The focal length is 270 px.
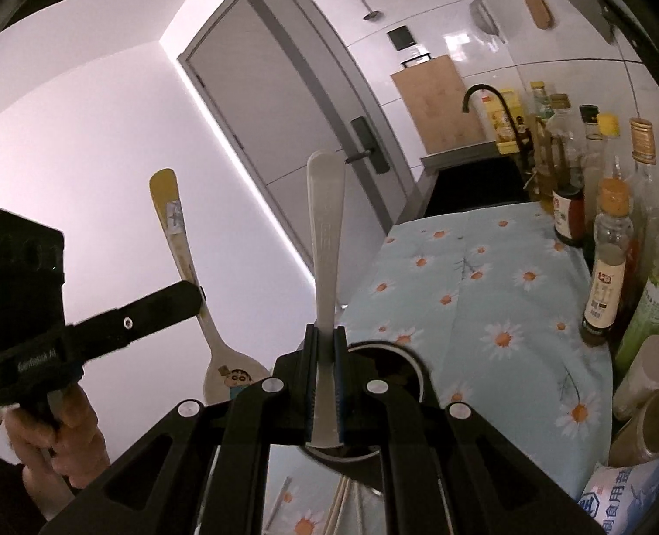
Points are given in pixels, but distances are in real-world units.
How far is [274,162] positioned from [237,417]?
5.016ft

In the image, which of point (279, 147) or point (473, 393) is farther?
point (279, 147)

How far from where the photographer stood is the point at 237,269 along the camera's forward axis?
154.2 cm

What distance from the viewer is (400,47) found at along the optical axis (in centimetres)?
72.9

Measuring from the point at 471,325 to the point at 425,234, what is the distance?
12.36 inches

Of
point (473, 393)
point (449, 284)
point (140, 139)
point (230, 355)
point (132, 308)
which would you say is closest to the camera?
point (132, 308)

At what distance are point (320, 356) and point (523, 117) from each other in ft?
3.396

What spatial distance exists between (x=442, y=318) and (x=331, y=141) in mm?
1065

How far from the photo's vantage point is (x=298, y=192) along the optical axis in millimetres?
1492

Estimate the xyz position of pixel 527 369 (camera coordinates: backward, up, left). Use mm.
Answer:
(-244, -124, -243)

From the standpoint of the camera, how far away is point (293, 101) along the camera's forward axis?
3.664ft

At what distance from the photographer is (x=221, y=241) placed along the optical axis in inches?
57.76

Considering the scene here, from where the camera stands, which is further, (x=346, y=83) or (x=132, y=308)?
(x=346, y=83)

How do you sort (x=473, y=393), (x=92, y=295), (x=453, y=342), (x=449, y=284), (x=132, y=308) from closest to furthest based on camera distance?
1. (x=132, y=308)
2. (x=473, y=393)
3. (x=453, y=342)
4. (x=449, y=284)
5. (x=92, y=295)

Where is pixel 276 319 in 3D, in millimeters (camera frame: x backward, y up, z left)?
(-1727, -345, 346)

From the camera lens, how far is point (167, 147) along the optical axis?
3.938ft

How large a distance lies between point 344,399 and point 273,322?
1.704 metres

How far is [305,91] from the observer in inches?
41.47

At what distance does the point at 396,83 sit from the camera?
0.833 m

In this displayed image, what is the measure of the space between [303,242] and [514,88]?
1.477m

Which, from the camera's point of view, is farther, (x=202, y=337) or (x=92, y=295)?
(x=202, y=337)

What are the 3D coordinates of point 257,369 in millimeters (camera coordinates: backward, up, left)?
(-141, -58, 41)

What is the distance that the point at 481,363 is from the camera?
292 mm
